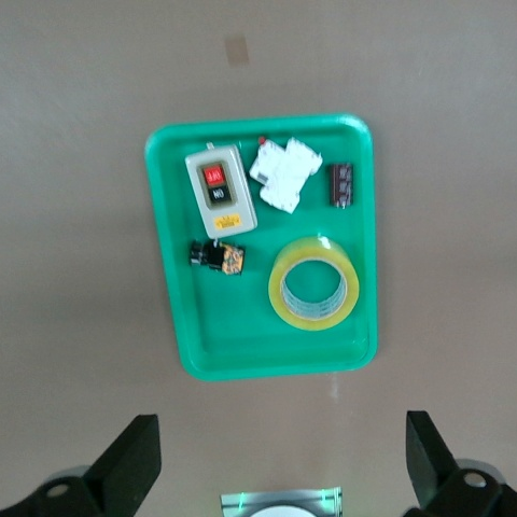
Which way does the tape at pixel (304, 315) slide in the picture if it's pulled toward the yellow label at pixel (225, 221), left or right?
left
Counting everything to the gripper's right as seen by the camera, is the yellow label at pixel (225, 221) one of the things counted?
no
